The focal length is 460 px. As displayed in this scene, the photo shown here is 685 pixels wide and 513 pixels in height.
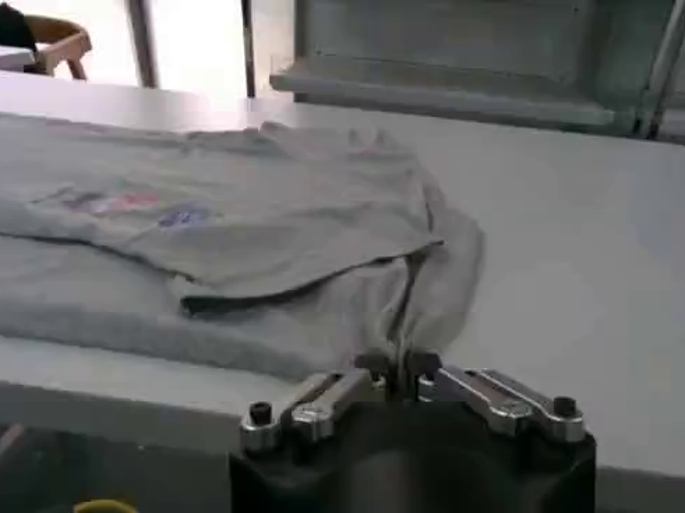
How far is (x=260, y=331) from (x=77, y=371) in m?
0.086

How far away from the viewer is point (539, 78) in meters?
1.427

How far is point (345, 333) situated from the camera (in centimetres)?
25.2

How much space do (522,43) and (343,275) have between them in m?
1.422

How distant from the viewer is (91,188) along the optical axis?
39.0 cm

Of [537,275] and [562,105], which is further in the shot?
[562,105]

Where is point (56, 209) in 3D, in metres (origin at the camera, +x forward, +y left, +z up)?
(0.351, 0.204, 0.033)

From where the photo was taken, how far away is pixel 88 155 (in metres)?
0.466

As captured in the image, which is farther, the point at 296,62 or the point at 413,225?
the point at 296,62

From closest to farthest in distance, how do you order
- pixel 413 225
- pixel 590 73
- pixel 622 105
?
pixel 413 225
pixel 622 105
pixel 590 73

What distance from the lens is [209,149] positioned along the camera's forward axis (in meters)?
0.492

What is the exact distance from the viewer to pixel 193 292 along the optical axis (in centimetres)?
26.8

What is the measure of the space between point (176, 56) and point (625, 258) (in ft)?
6.355

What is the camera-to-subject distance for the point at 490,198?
42.6cm

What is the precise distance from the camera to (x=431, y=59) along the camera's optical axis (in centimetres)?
148.8

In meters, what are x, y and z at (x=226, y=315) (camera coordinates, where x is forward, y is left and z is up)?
(0.262, 0.063, -0.033)

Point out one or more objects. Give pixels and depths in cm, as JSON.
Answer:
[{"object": "shirt", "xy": [214, 223], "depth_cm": 33.2}]

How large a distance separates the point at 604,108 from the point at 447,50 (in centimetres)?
54.2
